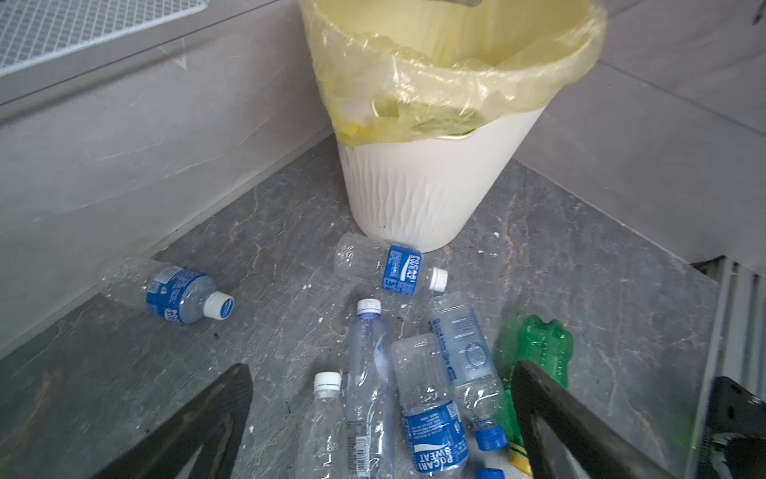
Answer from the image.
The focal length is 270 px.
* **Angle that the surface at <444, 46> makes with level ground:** 83°
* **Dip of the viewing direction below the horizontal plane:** 61°
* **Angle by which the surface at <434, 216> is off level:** 86°
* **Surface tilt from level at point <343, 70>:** 77°
